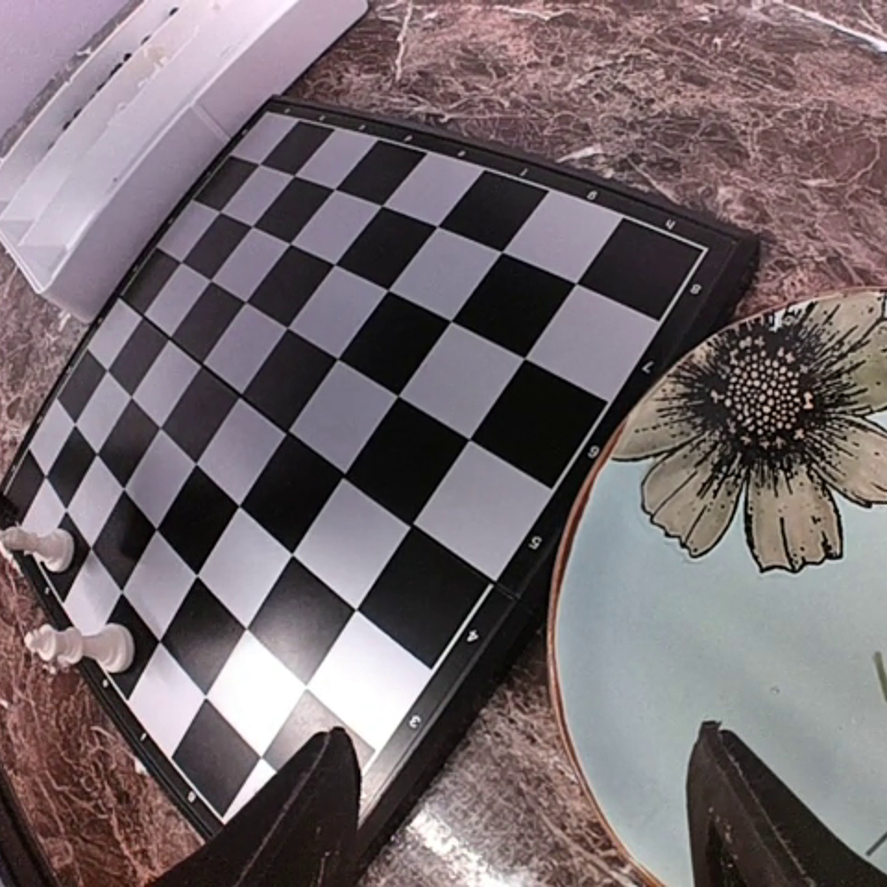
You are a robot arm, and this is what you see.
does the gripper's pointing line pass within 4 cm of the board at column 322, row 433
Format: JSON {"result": false}
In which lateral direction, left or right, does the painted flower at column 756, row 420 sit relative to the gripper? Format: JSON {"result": "right"}
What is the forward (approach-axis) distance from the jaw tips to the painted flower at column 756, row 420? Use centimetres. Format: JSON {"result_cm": 10.4}
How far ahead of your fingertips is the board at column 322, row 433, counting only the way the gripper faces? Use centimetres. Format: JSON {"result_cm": 13.3}
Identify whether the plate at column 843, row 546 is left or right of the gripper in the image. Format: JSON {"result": "right"}
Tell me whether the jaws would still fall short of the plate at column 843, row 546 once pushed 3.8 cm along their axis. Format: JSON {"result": true}
